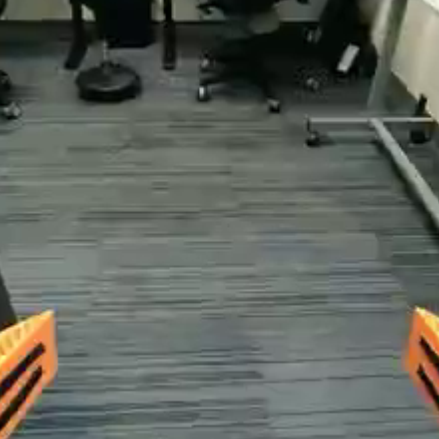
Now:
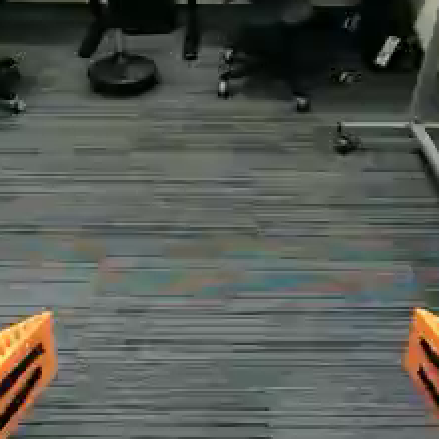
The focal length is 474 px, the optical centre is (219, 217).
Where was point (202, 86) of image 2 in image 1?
[181, 93]
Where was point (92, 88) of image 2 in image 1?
[80, 96]
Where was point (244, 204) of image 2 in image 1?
[227, 190]
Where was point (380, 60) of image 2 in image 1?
[341, 67]
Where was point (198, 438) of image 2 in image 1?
[199, 374]
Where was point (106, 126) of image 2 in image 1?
[96, 129]
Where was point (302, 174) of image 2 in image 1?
[276, 164]
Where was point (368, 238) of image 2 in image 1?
[336, 214]
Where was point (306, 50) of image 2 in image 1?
[275, 60]
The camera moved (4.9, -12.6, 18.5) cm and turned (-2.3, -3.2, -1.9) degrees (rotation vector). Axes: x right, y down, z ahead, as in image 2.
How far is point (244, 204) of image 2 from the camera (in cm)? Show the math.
In image 1: (227, 190)
Lens distortion: small
With the camera's turn undone = (227, 190) rotated by (2.3, 3.2, 1.9) degrees = (255, 171)
Parallax in y = 171 - 204 = -33 px
Pixels from centre = 171 - 217 = -46 px
Depth = (focal length · move down - pixels from centre · move ahead) / parallax = (474 · (-12.6) - (-46) · 18.5) / (-33) = (-5972.4 - (-851)) / (-33) = -5121.4 / (-33) = 155.2 cm
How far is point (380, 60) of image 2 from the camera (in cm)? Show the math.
In image 1: (341, 67)
Lens distortion: small
With the camera's turn undone = (341, 67) rotated by (2.3, 3.2, 1.9) degrees = (377, 48)
Parallax in y = 48 - 60 = -12 px
Pixels from centre = 48 - 217 = -169 px
Depth = (focal length · move down - pixels from centre · move ahead) / parallax = (474 · (-12.6) - (-169) · 18.5) / (-12) = (-5972.4 - (-3126.5)) / (-12) = -2845.9 / (-12) = 237.2 cm
